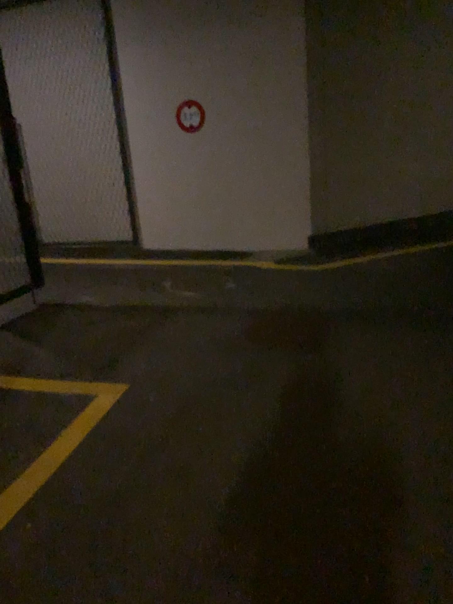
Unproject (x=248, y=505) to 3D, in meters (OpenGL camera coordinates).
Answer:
(0.09, -0.89, -2.16)

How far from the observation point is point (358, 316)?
4293 mm

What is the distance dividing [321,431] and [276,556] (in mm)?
877

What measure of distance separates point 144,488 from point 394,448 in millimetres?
1211

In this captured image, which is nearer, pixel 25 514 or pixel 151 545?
pixel 151 545

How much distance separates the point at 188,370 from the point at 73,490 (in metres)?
1.28

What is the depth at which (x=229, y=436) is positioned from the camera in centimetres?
267

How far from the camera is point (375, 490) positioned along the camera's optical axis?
2193 mm

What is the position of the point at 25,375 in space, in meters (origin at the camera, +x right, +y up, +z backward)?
(-1.40, -0.56, -3.57)

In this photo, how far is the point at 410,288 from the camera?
4.89 metres

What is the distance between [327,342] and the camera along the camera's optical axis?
3.81 meters

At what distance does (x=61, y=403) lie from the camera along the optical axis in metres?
3.15

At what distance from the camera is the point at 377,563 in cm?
181

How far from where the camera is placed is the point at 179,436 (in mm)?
2707

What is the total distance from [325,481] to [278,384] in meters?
0.97

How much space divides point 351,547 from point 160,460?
102cm

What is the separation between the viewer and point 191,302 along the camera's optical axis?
195 inches

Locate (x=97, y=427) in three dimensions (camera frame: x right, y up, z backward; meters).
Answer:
(-0.73, -0.74, -2.86)

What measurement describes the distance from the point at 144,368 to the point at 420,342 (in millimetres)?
1986

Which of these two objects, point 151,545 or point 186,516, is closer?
point 151,545
